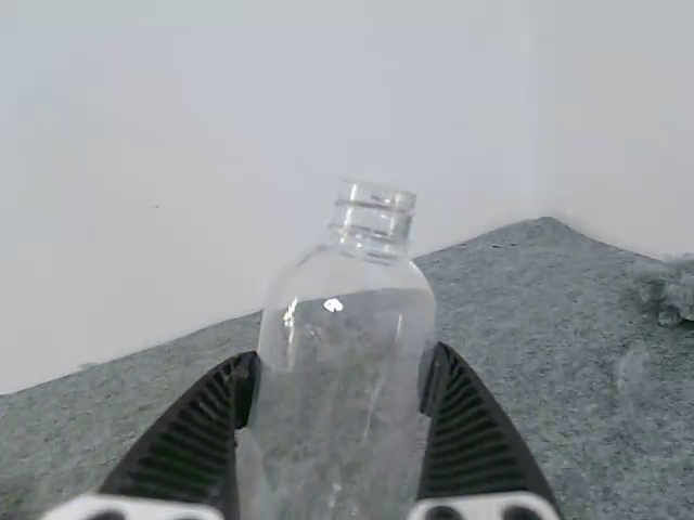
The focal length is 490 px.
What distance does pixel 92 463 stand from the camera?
34.0 cm

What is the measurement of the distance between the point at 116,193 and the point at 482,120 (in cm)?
39.2

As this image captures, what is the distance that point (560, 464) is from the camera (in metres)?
0.28

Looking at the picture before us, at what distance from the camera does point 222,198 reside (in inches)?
18.21

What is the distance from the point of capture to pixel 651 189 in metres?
0.47

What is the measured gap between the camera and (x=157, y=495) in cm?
7.9

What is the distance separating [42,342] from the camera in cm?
42.9

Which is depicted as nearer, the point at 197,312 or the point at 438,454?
the point at 438,454

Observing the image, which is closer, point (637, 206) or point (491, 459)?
point (491, 459)

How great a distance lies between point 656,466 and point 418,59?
41.8 cm

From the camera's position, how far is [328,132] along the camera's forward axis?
0.49 meters

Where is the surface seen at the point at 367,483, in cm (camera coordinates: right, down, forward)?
(0.2, 5.6, 12.3)

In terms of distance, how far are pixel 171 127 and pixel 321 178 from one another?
0.484 feet

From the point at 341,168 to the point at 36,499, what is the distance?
0.37 meters

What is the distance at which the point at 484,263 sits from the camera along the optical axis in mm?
529

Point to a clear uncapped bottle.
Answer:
(347,326)

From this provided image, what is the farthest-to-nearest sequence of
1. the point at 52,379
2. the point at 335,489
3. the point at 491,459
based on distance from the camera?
the point at 52,379, the point at 335,489, the point at 491,459

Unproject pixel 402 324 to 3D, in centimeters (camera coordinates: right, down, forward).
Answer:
(1.1, 1.6, 12.3)
